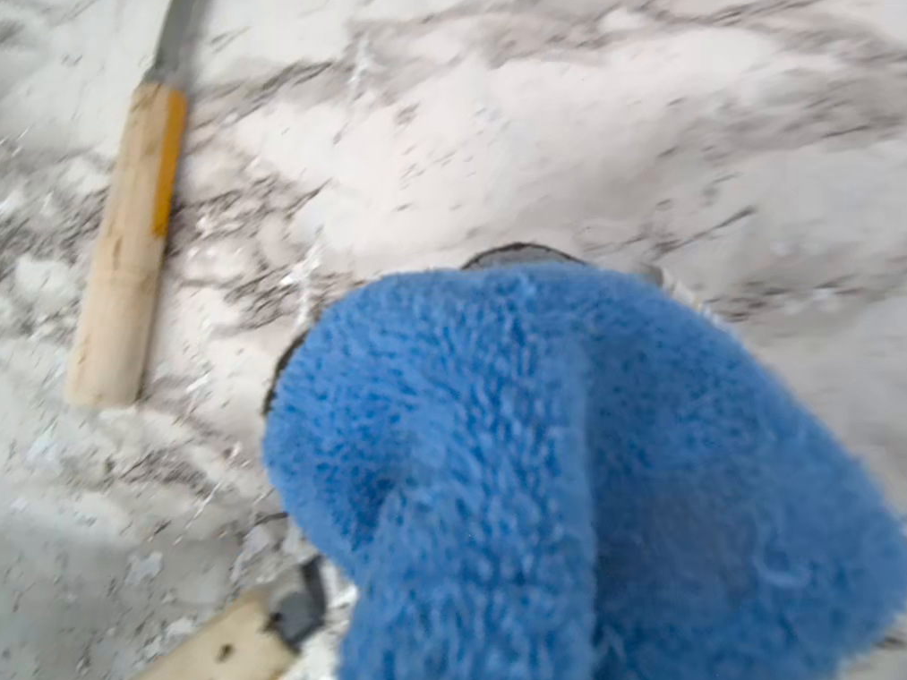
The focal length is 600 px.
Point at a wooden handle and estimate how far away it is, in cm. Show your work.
Location: (104, 378)
Opposite edges: (98, 406), (166, 86)
Size in the image = sqrt((166 - 98)^2 + (406 - 86)^2) = 327 px
Real size ≈ 12.6 cm
Depth = focal length * real size / size in the image = 600 * 12.6 / 327 = 23.1 cm
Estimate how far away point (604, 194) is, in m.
0.215
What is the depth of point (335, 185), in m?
0.244
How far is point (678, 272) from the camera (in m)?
0.202
